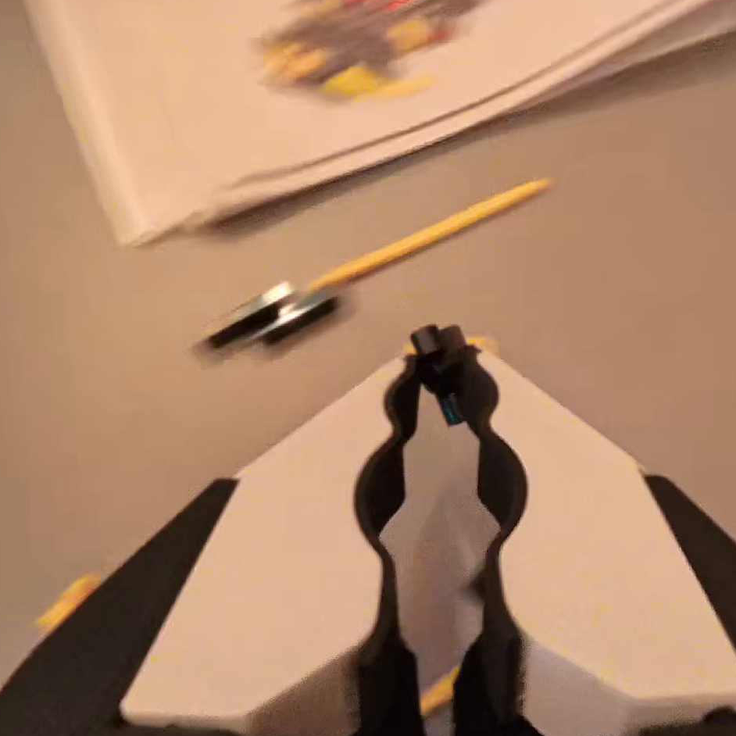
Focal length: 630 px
Compared with the small black pin near <434, 345>, is the spot at pixel <214, 423> closer to the camera?
nope
What's farther from the viewpoint: the spot at pixel <71, 74> or the spot at pixel <250, 670>? Reply in plain English.
The farther one is the spot at pixel <71, 74>.
am i right that the spot at pixel <651, 575> is further from camera than the spot at pixel <655, 80>
nope
